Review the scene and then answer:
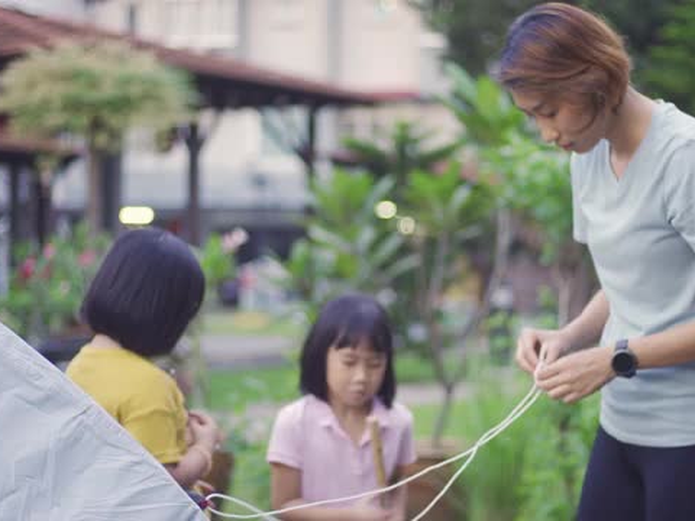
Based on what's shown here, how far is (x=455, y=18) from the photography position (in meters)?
17.9

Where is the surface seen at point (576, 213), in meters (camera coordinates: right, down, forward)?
(0.38, -0.08, 2.32)

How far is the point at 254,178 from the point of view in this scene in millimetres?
34078

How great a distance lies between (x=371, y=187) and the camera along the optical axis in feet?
23.5

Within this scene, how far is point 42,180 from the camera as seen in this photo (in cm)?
1974

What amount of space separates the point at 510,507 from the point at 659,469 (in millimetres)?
2227

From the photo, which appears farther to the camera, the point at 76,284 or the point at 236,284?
the point at 236,284

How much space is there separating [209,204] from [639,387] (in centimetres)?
3295

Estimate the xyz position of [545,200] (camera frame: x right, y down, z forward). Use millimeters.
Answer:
(782, -238, 5600)

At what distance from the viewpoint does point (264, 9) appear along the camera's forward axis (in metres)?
36.2

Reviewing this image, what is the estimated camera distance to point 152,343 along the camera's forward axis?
2.40 m

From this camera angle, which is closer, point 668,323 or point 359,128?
point 668,323

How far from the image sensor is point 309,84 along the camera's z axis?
65.6 ft

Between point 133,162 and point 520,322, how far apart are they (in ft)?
98.7

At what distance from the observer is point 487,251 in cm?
1931

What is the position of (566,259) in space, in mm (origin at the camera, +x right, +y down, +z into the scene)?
(992, -3, 6393)

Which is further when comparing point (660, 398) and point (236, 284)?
point (236, 284)

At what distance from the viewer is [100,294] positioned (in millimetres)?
2405

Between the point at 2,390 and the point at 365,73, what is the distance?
33833 millimetres

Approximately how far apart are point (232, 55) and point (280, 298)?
1284 cm

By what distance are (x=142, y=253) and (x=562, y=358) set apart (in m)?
0.74

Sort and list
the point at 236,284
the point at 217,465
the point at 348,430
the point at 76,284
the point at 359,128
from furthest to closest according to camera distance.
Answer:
1. the point at 359,128
2. the point at 236,284
3. the point at 76,284
4. the point at 217,465
5. the point at 348,430

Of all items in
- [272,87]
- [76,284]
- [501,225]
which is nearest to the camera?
[501,225]
